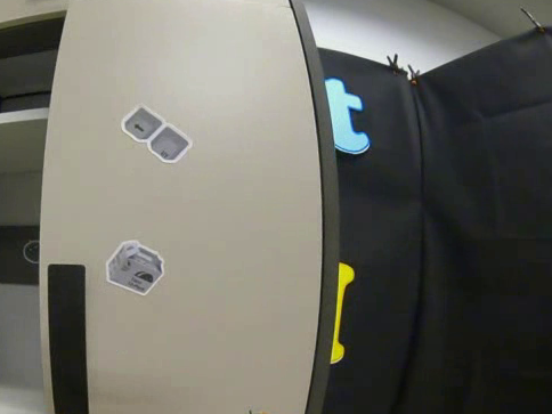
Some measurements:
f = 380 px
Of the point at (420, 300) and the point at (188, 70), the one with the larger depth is the point at (420, 300).
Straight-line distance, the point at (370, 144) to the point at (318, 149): fifty-six centimetres.
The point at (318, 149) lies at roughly thirty-three centimetres from the camera.
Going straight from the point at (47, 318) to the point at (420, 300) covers seventy-seven centimetres.
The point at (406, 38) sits one hundred fourteen centimetres from the camera.
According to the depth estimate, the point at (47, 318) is twenty-one centimetres from the camera.
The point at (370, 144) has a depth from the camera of eighty-five centimetres.
